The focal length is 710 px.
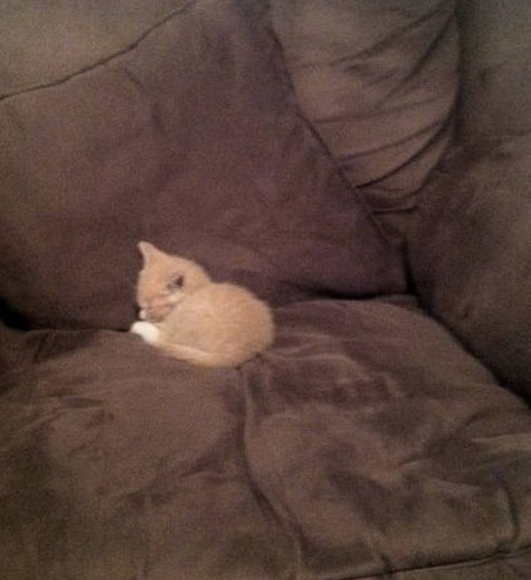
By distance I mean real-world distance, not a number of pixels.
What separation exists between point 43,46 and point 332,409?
761mm

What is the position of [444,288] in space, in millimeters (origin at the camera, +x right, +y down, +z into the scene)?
(279, -3, 1115)

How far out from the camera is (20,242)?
1050mm

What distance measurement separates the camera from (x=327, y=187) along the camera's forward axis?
1180 mm

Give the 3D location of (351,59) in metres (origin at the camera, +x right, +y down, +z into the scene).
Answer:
(0.15, -0.40, 1.23)

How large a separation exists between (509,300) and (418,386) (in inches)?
7.1

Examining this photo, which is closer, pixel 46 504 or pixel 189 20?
pixel 46 504

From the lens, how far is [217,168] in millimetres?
1122

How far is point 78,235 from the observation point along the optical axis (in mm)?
1069

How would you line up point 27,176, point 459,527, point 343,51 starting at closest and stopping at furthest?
point 459,527, point 27,176, point 343,51

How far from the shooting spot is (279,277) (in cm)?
117

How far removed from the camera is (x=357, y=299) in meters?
1.22

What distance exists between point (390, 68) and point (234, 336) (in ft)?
1.87

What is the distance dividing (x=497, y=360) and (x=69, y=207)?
0.65 m

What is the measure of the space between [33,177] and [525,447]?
0.76 meters

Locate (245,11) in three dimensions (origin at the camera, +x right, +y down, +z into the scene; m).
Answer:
(-0.03, -0.45, 1.14)

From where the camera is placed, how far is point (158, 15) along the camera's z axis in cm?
118

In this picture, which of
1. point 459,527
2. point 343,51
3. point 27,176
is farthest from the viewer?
point 343,51

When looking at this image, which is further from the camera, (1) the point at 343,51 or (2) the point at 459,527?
(1) the point at 343,51

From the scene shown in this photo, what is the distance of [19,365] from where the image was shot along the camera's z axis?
103cm

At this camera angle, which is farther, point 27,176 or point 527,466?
point 27,176

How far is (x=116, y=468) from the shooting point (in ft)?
2.48

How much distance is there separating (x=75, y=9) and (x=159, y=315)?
1.73 ft
